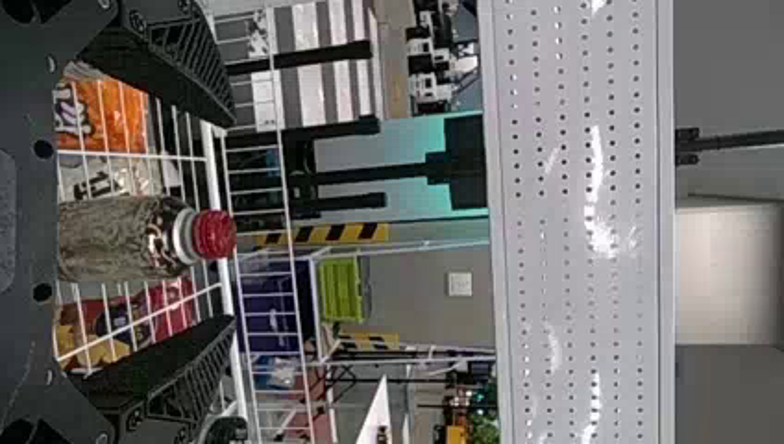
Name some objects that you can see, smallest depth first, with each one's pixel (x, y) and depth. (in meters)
1. plastic bottle: [126, 237]; 0.276 m
2. white perforated metal panel: [577, 106]; 0.425 m
3. orange snack bag: [108, 113]; 0.480 m
4. green plastic crate: [339, 280]; 1.945 m

